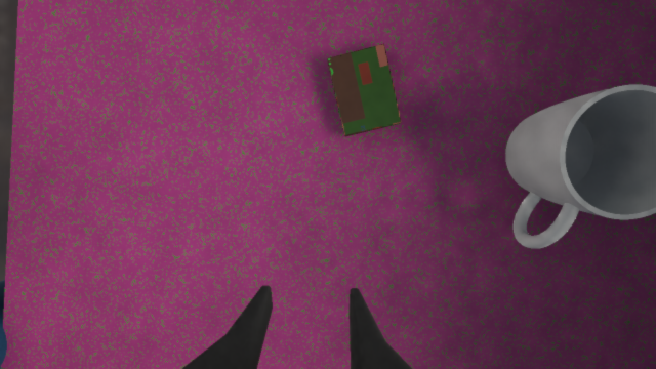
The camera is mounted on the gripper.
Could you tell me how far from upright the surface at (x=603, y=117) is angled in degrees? about 5°
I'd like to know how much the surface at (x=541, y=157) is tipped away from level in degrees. about 89°
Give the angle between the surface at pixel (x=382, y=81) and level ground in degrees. about 0°
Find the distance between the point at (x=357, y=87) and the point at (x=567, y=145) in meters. about 0.193 m
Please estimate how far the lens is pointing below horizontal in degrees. about 84°
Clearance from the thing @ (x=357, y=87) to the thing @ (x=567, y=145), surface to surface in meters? about 0.097 m
